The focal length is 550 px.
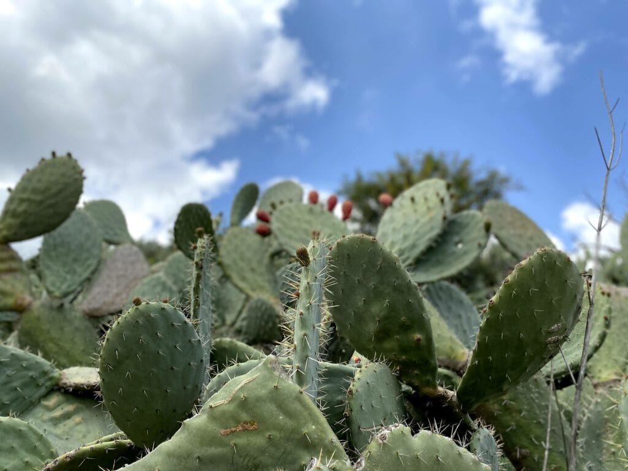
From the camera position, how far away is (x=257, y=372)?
3.08 ft

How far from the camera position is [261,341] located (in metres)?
3.12

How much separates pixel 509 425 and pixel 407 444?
776 mm

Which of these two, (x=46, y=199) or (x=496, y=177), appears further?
(x=496, y=177)

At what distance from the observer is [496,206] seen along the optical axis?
3.31 m

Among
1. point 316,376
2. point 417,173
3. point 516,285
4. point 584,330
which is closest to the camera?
point 316,376

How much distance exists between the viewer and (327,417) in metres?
1.22

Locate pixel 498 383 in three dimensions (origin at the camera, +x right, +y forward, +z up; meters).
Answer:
(0.44, 1.31, -0.35)

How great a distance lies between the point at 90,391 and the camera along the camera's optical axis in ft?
5.68

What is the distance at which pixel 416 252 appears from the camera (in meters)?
2.80

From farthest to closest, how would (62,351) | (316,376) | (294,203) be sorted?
(294,203) → (62,351) → (316,376)

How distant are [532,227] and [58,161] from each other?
2.68 meters

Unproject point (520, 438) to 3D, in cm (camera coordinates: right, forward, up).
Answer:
(57, 154, -56)

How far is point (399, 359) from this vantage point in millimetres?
1325

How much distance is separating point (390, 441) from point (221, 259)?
2.50 metres

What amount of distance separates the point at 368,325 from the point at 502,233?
2100 millimetres

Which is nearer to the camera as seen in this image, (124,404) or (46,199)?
(124,404)

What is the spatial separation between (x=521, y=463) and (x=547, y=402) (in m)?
0.19

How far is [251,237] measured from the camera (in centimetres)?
351

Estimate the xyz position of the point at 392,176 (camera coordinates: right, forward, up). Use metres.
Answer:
(2.28, 15.97, 1.71)

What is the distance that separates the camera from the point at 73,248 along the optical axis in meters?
3.38

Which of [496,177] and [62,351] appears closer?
[62,351]

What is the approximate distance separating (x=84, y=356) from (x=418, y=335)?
75.0 inches
